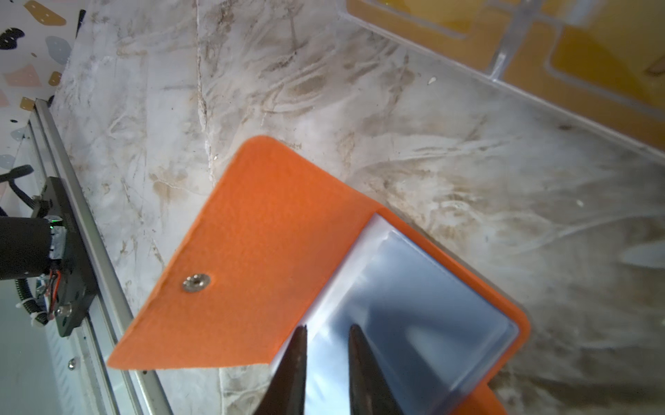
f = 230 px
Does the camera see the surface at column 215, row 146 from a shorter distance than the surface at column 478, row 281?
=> nope
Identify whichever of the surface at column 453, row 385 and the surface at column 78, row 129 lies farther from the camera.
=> the surface at column 78, row 129
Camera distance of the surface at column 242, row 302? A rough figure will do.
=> ~9 cm
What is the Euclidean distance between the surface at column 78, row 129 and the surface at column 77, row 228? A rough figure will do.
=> ~14 cm
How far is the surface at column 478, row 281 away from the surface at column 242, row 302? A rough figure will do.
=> ~9 cm
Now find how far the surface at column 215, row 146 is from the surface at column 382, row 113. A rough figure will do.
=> ~13 cm
